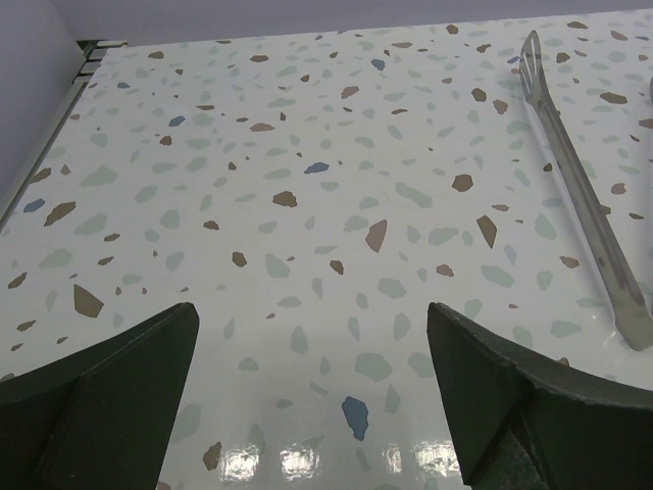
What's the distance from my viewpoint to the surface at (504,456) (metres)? 0.087m
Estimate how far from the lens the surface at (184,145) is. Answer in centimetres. 33.5cm
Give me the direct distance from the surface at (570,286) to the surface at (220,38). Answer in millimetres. 450mm
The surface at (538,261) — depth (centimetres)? 24.8cm
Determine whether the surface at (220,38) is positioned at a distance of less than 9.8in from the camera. no
